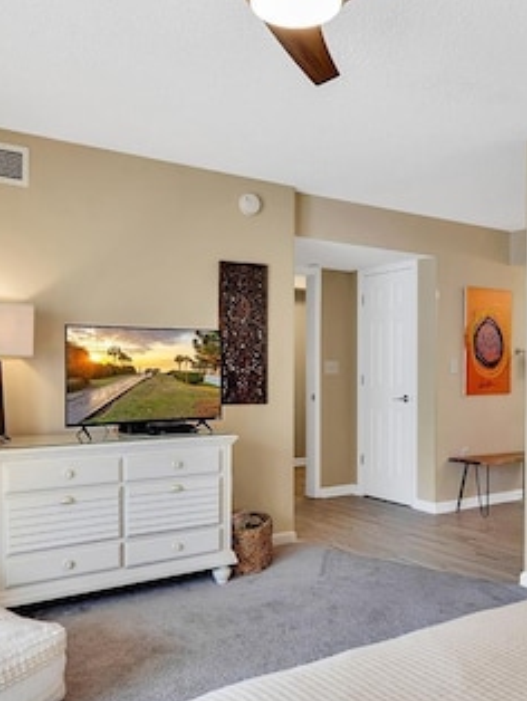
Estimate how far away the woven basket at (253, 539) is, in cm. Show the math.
Edges: (251, 511), (253, 573)
Real size: about 36.4 cm
Apparent size = sqrt((253 - 251)^2 + (573 - 511)^2) = 62 px
Focal length: about 680 px
Distance = focal length * real size / apparent size = 680 * 36.4 / 62 = 399.2 cm
